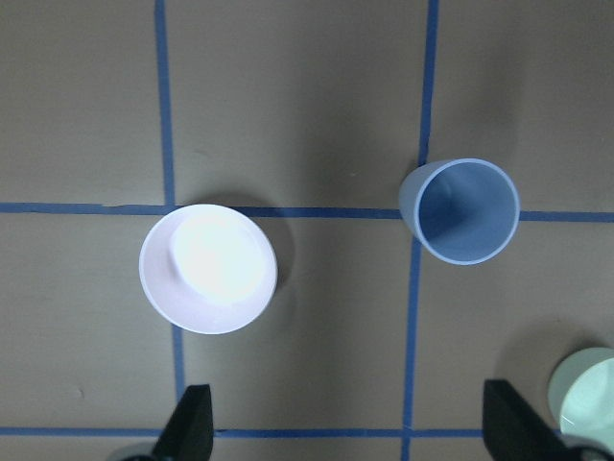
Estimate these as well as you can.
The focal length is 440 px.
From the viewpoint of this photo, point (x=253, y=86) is 43.3 centimetres away.
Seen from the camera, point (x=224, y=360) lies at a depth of 48.3 centimetres.
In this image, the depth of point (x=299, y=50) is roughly 42.8 centimetres.
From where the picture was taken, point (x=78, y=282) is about 46.4 centimetres away.
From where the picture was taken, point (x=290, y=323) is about 47.6 centimetres away.
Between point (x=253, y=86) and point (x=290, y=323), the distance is 24.6 centimetres.
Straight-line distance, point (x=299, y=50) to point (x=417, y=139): 14.5 centimetres.
